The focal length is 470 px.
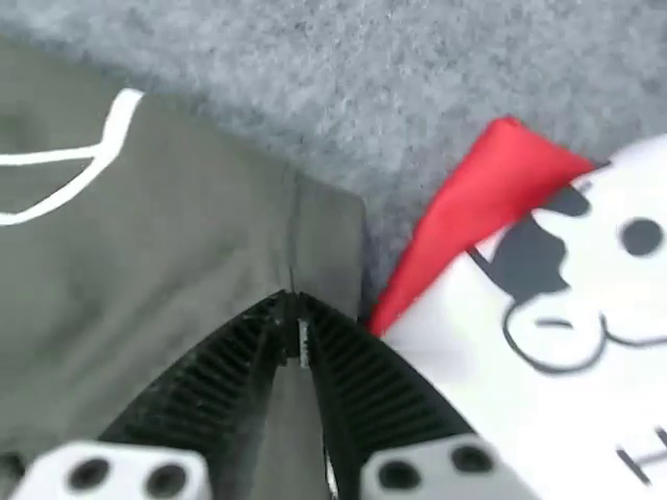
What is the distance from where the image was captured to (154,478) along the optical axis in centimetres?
7.2

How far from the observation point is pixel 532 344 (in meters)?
0.133

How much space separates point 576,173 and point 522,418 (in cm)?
7.3

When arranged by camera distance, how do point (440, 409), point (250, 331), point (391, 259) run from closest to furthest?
point (440, 409) < point (250, 331) < point (391, 259)

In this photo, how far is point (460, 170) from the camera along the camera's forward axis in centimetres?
14.1

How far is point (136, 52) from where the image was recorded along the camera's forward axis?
0.133 metres

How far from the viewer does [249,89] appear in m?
0.136

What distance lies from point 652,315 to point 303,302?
0.094m

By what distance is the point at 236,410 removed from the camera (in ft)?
0.296

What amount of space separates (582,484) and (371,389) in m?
0.103

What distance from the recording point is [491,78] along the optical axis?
13.8 centimetres

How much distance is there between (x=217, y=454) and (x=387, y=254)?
9.0cm

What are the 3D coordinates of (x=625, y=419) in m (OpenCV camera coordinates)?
(0.089, 0.052, 0.142)

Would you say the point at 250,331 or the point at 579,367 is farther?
the point at 579,367

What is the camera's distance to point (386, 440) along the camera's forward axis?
0.274ft

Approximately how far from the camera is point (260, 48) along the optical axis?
133 millimetres

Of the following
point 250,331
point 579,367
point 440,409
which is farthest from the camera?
point 579,367

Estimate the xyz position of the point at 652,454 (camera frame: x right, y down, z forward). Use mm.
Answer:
(102, 66, 147)

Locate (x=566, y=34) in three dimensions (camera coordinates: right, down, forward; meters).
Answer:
(0.068, -0.059, 0.135)

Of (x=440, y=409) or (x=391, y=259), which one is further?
(x=391, y=259)

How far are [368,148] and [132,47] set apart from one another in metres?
0.072

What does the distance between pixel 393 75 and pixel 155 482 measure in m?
0.115

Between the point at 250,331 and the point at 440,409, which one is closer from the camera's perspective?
the point at 440,409
